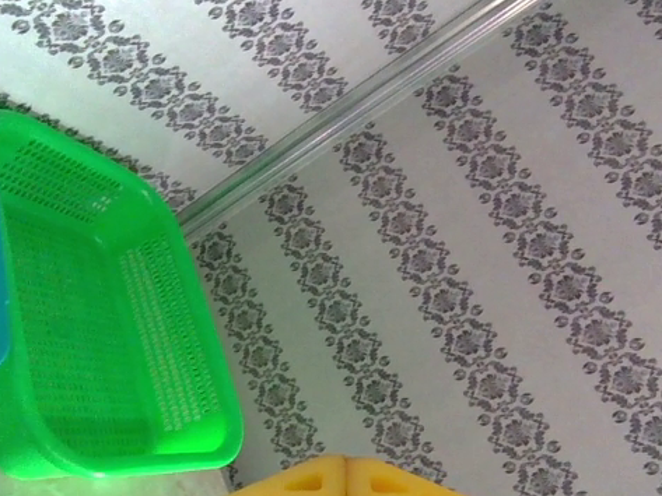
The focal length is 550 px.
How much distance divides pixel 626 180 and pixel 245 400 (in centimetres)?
56.6

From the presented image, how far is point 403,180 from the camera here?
0.74m

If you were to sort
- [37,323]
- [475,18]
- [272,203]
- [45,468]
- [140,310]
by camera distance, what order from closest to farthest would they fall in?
[45,468], [37,323], [140,310], [475,18], [272,203]

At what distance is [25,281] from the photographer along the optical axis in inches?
22.45

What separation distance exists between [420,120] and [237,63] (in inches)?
10.03

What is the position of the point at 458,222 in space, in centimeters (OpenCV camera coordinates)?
(16.2, -3.2, 70.3)

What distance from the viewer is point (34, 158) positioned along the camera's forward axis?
1.943 feet

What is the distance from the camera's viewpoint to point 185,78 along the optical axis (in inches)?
24.86

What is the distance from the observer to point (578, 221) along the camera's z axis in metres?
0.64

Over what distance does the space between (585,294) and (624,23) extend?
13.13 inches

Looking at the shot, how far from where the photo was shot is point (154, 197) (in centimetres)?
70.7

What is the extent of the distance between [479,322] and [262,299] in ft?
1.01

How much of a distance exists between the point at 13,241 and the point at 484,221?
540mm

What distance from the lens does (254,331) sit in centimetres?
79.0

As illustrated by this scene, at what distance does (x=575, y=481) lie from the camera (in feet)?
1.93

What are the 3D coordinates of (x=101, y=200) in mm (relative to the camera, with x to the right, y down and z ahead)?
(-281, -58, 684)

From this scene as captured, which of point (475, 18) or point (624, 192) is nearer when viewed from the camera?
point (624, 192)

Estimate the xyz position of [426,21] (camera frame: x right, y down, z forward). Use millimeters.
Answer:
(121, -287, 715)

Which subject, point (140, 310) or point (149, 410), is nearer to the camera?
point (149, 410)

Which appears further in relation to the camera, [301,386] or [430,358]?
[301,386]

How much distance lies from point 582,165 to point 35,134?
0.61 meters

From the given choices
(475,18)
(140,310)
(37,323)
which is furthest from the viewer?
(475,18)

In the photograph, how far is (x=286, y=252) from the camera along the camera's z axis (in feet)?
2.61
